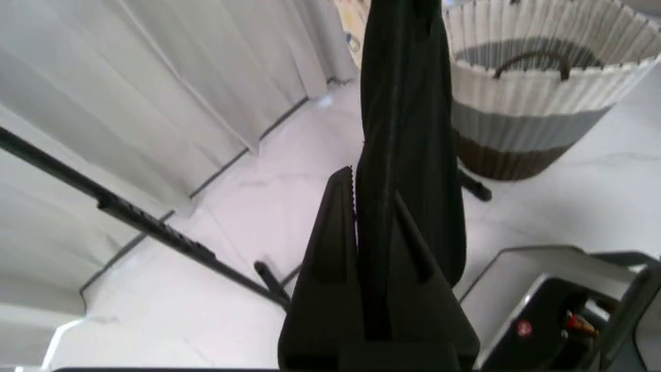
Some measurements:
Can you tell how far pixel x=90, y=113 is from the camera?
A: 1.945 meters B: 1.067 meters C: 0.585 meters D: 3.546 meters

B

How far does pixel x=219, y=119 lie from the point of view of this shot?
A: 1.341 meters B: 2.503 meters

A

distance from camera to pixel x=28, y=225?
A: 1.121 meters B: 0.560 meters

A

Please determine how far apart pixel x=90, y=113 and pixel x=118, y=337 are.
A: 0.815 meters B: 1.465 meters

A

What's the 3D distance pixel x=116, y=126 to pixel x=31, y=214?
A: 0.256 meters B: 0.402 meters

B

please estimate depth for pixel x=118, y=337
A: 0.640 meters B: 1.236 meters C: 2.388 meters

B

pixel x=31, y=214 further from lens than pixel x=653, y=45
A: No B: Yes

B

